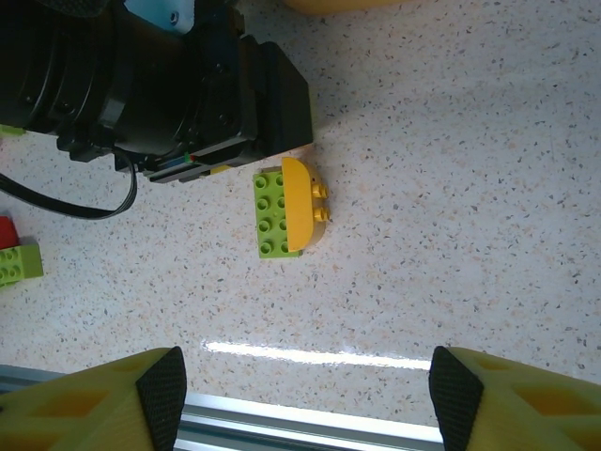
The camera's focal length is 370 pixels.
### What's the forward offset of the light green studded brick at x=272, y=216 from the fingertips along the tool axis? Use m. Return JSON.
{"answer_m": 0.179}

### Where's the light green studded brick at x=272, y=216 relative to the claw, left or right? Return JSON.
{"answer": "left"}

